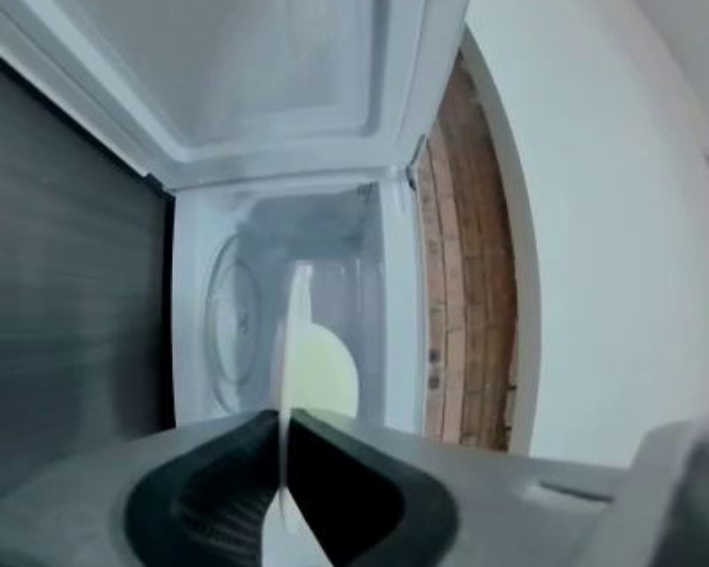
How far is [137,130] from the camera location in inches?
5.31

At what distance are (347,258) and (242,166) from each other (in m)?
0.336

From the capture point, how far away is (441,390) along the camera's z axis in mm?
750

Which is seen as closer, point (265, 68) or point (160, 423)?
point (265, 68)

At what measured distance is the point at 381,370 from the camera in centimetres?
24.9

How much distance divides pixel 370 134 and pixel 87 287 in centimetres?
24.7

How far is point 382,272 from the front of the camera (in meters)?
0.252

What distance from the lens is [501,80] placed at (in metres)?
0.695

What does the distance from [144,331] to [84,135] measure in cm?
18.6

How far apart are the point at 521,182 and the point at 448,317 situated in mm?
417

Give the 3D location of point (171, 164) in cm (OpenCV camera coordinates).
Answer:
(-15.0, -10.5, 18.1)

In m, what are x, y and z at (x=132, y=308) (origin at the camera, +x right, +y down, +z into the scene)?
(-0.200, 0.023, 0.189)

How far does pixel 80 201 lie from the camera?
12.9cm

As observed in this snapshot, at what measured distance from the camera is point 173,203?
251mm

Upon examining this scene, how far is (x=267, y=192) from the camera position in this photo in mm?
254

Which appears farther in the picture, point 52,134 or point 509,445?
point 509,445

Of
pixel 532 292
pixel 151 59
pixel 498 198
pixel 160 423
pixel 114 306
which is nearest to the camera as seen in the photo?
pixel 151 59

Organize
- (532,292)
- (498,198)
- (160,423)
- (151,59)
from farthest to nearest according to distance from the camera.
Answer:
1. (498,198)
2. (532,292)
3. (160,423)
4. (151,59)

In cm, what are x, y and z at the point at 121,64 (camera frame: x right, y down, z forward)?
(-12.0, -12.7, 8.7)

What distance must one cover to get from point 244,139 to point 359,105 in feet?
0.292

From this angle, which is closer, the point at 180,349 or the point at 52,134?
the point at 52,134

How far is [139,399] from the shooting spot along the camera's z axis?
0.186m

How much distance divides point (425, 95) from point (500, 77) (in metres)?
0.857
